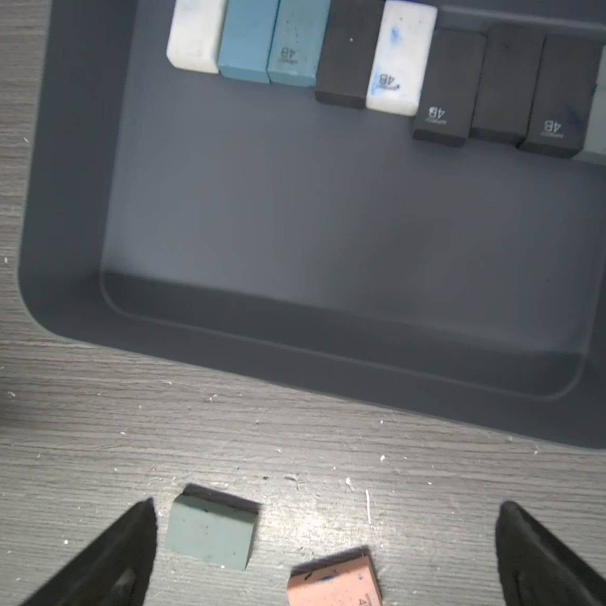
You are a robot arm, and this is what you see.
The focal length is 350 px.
from the camera's view, the blue eraser at (x=250, y=20) is, relative to the dark eraser at (x=442, y=123), on the left.
For the white eraser at (x=397, y=71) to get to the blue eraser at (x=250, y=20), it must be dragged across the image to the left.
For the dark eraser at (x=442, y=123) versus the blue eraser at (x=250, y=20) in the camera frame, the vertical direction is down.
